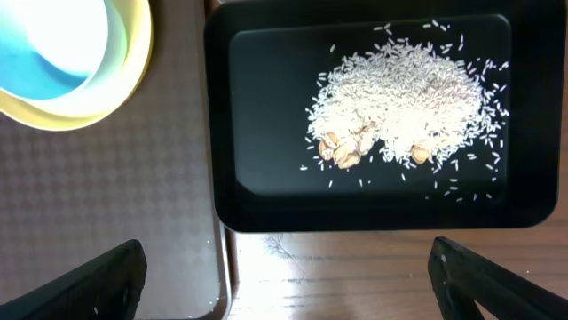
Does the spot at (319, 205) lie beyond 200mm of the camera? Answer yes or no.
Yes
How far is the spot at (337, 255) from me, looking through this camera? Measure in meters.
0.280m
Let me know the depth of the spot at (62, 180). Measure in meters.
0.290m
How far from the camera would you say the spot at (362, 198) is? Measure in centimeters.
27.1cm
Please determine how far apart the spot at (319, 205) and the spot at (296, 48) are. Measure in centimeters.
14.7cm
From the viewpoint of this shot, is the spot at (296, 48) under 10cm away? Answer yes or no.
No
